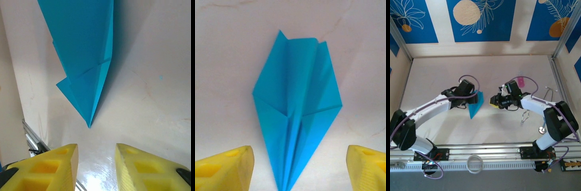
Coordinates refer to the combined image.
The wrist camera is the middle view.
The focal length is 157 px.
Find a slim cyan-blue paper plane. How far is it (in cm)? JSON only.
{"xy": [297, 99], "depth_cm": 19.7}
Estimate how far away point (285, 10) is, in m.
0.22
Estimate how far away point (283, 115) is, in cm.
19.7
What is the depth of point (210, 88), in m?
0.19
